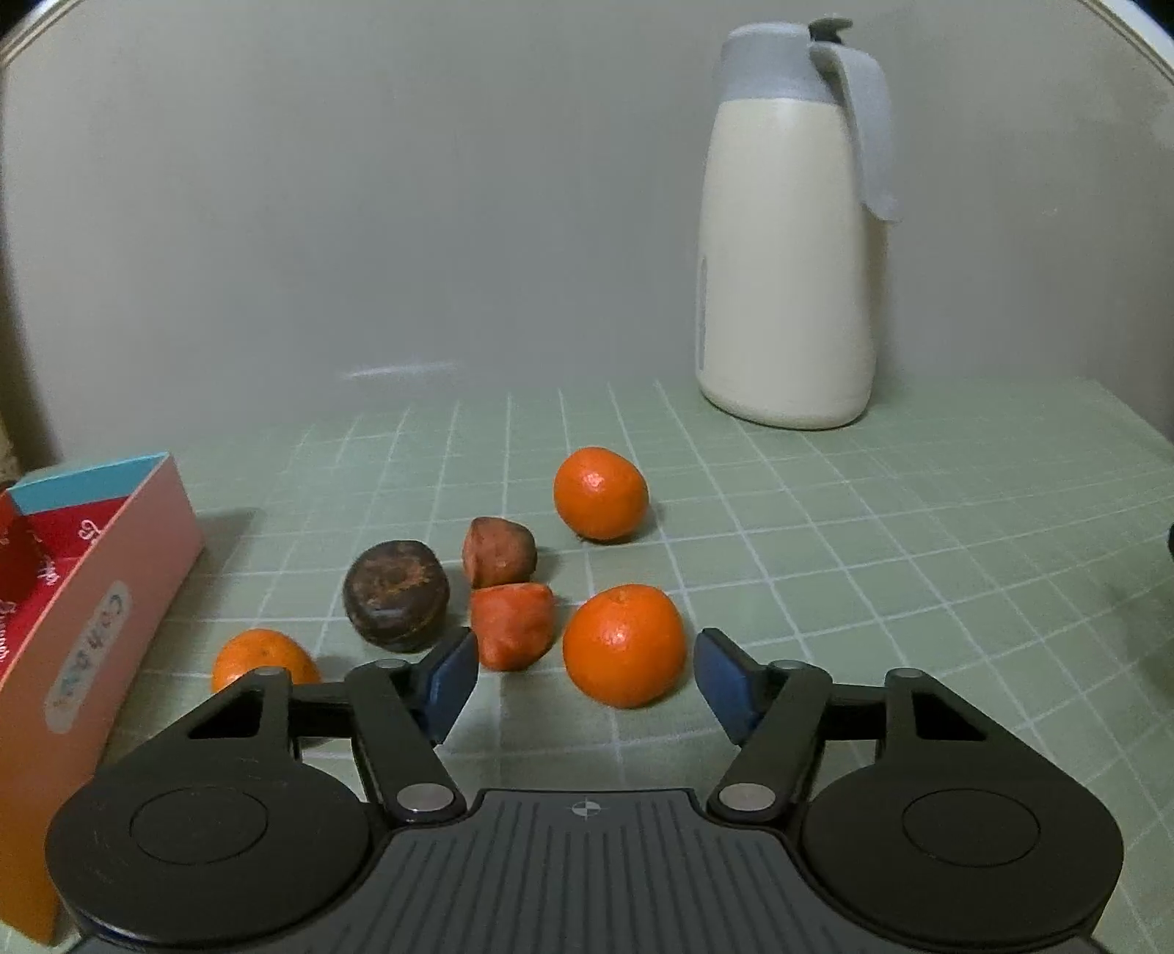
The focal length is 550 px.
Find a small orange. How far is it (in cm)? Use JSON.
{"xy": [625, 637], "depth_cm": 15.3}
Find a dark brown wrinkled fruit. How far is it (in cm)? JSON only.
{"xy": [397, 584], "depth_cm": 18.9}
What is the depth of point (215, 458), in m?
0.348
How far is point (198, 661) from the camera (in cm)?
18.0
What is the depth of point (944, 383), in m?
0.406
